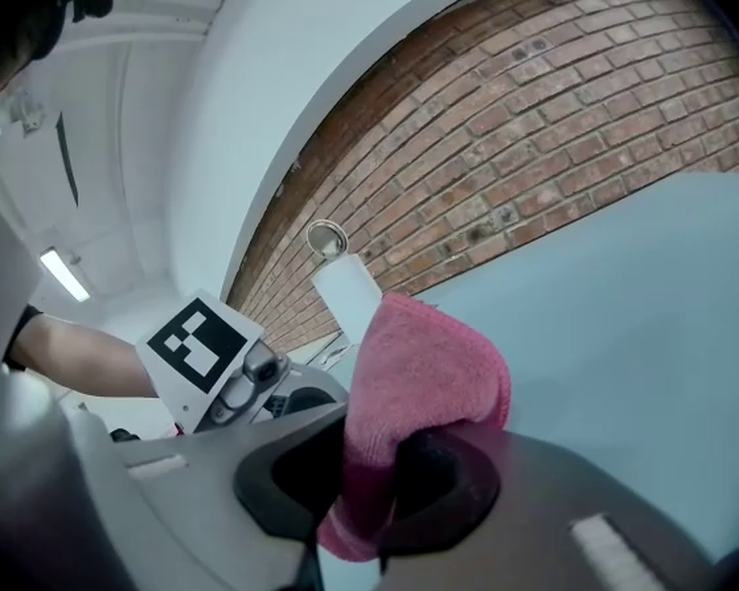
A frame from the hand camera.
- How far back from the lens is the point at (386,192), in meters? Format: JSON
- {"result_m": 0.578}
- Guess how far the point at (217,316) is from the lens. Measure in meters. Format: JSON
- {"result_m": 0.124}
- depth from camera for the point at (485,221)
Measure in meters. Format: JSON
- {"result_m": 0.466}
